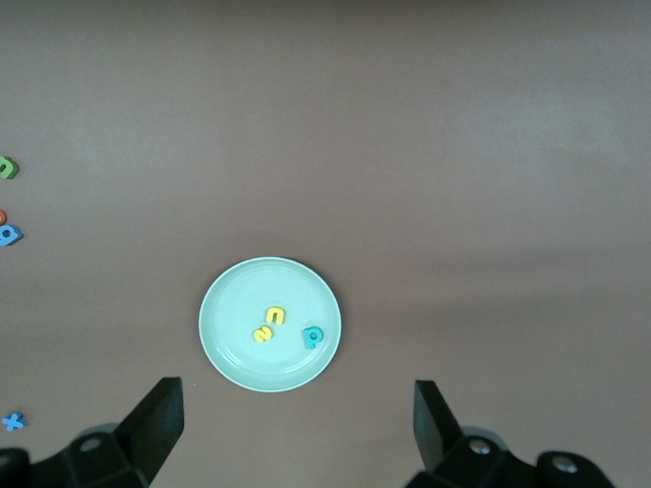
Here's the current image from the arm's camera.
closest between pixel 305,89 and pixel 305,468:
Pixel 305,89
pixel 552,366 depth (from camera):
23.5 inches
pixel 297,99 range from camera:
20.8 inches
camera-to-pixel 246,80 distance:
20.6 inches
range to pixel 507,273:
22.6 inches
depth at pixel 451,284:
22.6 inches
